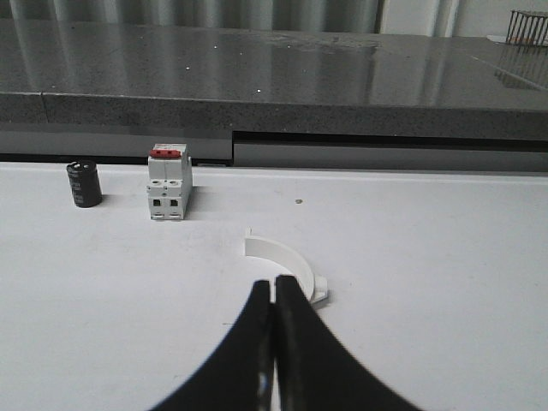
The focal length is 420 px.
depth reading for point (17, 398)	27 centimetres
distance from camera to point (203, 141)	56 centimetres
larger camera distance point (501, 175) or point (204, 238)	point (501, 175)
